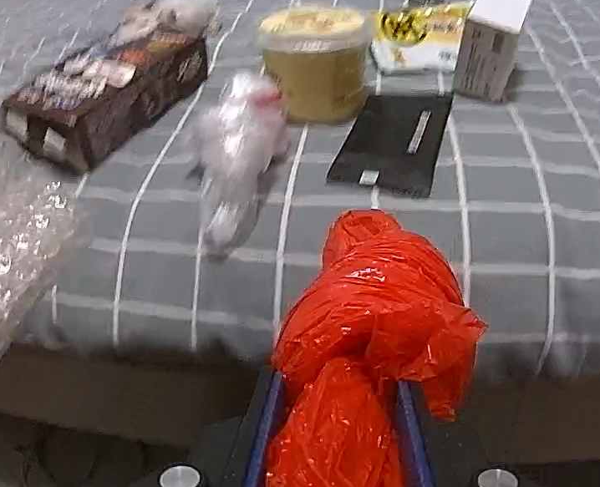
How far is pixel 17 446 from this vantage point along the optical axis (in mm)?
750

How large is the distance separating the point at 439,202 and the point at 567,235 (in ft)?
0.25

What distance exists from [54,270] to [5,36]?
612mm

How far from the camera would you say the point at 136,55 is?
363mm

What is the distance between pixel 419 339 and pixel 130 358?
23.0 centimetres

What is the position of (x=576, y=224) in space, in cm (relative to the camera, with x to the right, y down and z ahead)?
(15.8, -1.2, 26.6)

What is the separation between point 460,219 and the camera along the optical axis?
0.27 metres

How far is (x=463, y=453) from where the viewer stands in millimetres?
81

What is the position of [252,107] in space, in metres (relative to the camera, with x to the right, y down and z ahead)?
(-0.028, -0.078, 0.287)

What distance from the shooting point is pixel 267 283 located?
278 millimetres

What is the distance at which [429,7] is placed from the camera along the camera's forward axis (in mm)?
454

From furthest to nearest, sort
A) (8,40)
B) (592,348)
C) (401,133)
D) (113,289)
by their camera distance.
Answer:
(8,40)
(401,133)
(113,289)
(592,348)

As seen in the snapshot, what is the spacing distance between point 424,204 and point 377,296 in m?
0.17

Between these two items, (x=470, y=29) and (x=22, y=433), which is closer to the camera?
(x=470, y=29)

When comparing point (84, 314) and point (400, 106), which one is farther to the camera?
point (400, 106)

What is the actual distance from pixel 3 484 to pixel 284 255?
0.77 metres

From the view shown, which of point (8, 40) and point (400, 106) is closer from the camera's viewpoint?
point (400, 106)

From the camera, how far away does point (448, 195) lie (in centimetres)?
28.2

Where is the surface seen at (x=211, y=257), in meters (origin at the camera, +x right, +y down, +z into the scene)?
(-0.050, 0.008, 0.288)

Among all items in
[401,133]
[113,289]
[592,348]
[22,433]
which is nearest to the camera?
[592,348]

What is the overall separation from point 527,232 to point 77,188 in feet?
0.94

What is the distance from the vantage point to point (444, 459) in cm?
7.9

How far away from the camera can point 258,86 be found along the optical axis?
0.29 meters
